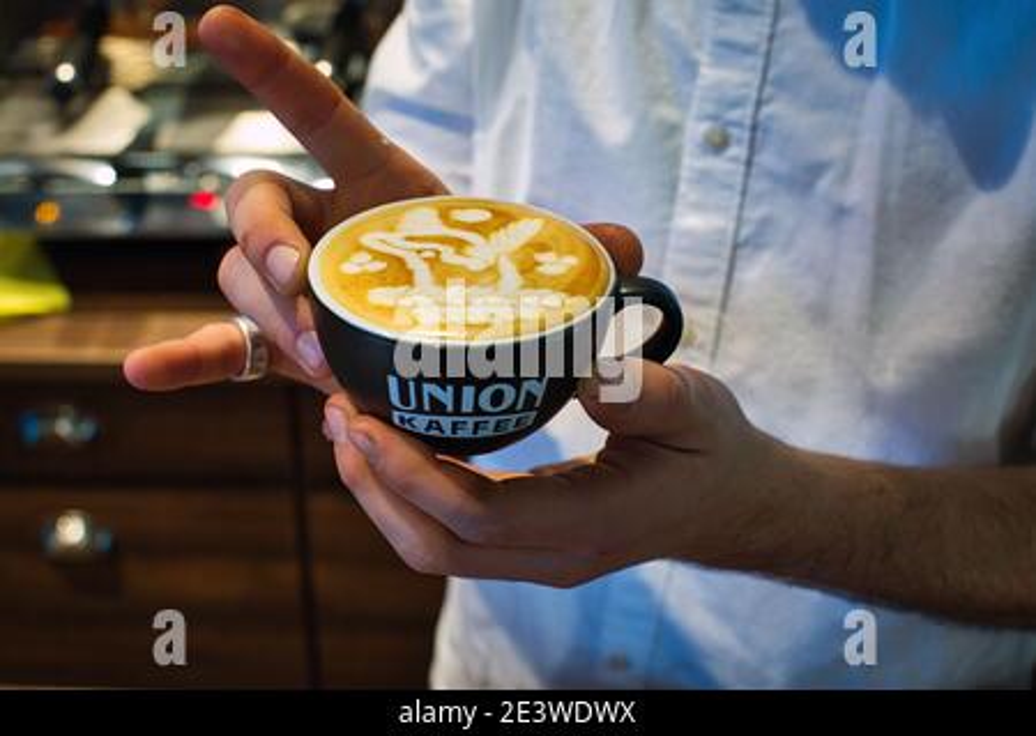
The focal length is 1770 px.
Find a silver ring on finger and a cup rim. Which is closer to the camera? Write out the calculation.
Silver ring on finger: pixel (252, 350), depth ≈ 62.8 cm
Cup rim: pixel (443, 339), depth ≈ 50.1 cm
Depths: 50.1 < 62.8
Closer to the camera: cup rim
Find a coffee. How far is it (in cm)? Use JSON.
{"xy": [470, 316], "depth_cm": 51.0}
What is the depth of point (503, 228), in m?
0.557
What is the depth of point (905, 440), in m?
0.704
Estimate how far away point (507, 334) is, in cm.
50.4
